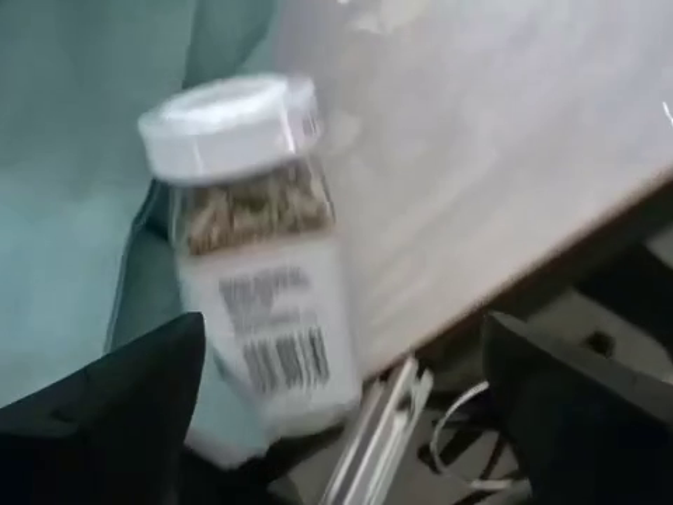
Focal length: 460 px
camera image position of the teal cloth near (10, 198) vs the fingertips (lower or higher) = higher
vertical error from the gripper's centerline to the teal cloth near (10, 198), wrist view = 2 cm up
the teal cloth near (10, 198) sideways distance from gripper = 11 cm to the left
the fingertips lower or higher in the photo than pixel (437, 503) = higher
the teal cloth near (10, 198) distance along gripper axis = 6 cm
